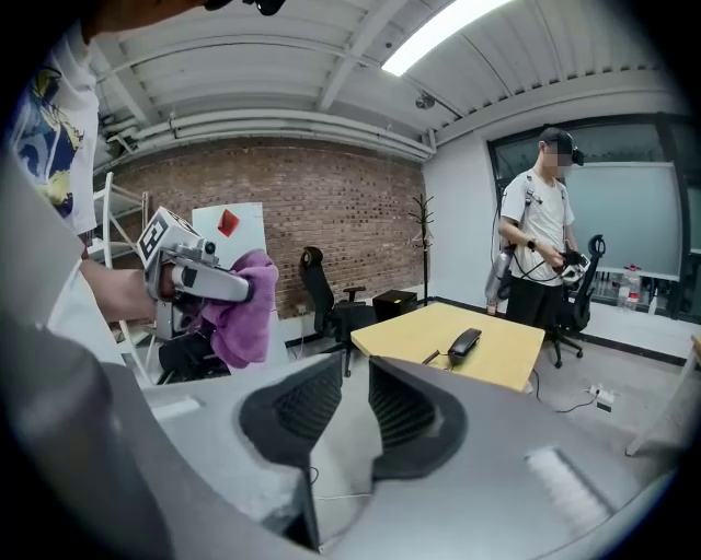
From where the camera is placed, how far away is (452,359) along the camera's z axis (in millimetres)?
407

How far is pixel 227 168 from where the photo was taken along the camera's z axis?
1325 mm

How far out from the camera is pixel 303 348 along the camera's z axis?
1.746 m

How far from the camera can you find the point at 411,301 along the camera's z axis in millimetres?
1817

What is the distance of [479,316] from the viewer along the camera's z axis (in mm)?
685

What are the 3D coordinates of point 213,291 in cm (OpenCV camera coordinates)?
(-14.0, 1.7, 13.3)

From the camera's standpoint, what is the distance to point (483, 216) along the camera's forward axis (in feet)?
6.111

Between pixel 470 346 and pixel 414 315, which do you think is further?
pixel 414 315

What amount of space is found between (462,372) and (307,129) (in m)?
2.382

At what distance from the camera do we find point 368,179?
210.1 cm

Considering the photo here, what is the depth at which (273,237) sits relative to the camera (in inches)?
65.05

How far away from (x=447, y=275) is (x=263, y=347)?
9.522ft

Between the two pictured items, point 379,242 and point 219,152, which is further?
point 379,242

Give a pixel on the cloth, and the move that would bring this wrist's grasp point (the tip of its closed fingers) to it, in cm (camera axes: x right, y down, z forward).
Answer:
(243, 307), offset (-10.8, -1.8, 4.4)

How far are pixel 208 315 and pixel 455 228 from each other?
9.361 feet

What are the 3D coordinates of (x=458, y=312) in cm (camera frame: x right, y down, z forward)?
(55.3, 20.3, 77.9)

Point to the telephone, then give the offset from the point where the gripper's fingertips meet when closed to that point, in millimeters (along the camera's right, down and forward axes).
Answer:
(463,343), offset (335, 157, 311)

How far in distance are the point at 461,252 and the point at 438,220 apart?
658 millimetres
